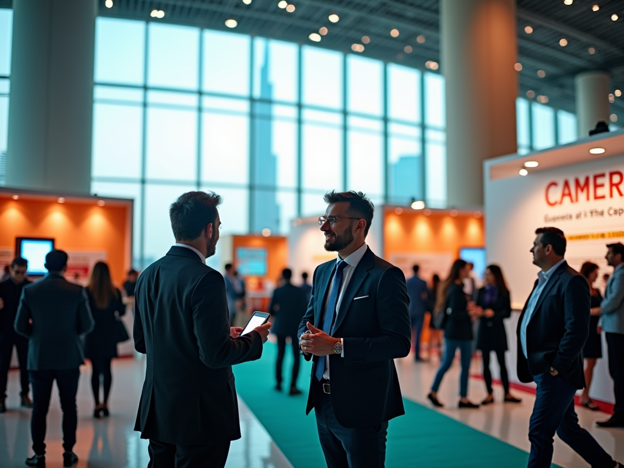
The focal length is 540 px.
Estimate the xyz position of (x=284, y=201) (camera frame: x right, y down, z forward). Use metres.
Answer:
(-0.78, -0.91, 15.20)

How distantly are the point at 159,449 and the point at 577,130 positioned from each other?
16.4 metres

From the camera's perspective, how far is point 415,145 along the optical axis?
1694 cm

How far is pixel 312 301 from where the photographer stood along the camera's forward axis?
2658 millimetres

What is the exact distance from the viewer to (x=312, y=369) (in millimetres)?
2424

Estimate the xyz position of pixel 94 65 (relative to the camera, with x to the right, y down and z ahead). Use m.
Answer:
(-3.80, -2.94, 9.45)

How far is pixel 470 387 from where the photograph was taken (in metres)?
6.69

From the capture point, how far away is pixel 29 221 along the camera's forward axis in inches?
342

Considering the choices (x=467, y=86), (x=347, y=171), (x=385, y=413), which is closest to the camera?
(x=385, y=413)

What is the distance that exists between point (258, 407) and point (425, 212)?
683 centimetres

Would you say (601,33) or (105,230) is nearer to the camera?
(105,230)

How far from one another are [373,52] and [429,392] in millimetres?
12628

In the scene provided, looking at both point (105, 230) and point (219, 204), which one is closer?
point (219, 204)

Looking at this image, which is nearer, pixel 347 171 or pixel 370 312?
pixel 370 312

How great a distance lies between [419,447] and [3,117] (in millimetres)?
11615

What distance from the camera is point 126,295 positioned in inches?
356

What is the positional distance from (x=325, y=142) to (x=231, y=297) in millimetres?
7009

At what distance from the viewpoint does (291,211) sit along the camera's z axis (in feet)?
50.3

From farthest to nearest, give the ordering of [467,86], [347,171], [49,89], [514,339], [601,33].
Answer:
[347,171] → [601,33] → [467,86] → [49,89] → [514,339]

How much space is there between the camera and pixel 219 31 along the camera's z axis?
589 inches

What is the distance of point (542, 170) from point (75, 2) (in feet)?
26.0

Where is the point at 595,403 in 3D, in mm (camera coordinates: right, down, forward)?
(3003, 1794, 5750)

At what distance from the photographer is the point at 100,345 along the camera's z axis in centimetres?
510
